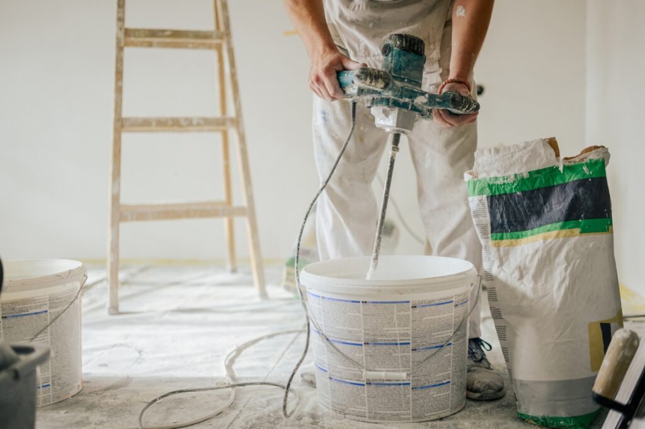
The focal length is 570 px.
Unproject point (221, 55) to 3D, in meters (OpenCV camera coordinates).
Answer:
(-0.43, -0.68, 2.43)

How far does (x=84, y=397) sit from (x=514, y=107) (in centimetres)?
220

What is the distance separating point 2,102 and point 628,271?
119 inches

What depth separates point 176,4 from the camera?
2.89m

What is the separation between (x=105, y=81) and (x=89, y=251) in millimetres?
888

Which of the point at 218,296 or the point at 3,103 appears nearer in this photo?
the point at 218,296

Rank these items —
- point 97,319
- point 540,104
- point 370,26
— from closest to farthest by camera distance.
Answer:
point 370,26
point 97,319
point 540,104

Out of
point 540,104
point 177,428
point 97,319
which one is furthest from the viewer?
point 540,104

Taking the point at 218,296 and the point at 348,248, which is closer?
the point at 348,248

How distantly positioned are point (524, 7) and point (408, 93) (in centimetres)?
195

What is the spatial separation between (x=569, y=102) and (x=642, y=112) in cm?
86

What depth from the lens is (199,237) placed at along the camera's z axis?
298cm

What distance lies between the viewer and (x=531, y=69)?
2619 millimetres

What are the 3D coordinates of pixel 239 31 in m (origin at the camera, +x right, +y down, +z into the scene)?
(-0.42, -0.92, 2.88)

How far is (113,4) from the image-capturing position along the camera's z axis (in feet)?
9.61

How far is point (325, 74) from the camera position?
1041 mm

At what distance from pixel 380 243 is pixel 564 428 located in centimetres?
44

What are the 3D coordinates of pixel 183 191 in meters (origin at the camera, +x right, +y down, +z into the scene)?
(-0.72, -0.12, 2.96)

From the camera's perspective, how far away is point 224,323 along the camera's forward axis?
182 cm

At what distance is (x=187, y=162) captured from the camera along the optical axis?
2.96m

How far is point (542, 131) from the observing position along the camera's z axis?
2635 millimetres

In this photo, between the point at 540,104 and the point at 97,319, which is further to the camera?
the point at 540,104

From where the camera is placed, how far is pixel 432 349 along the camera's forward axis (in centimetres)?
98
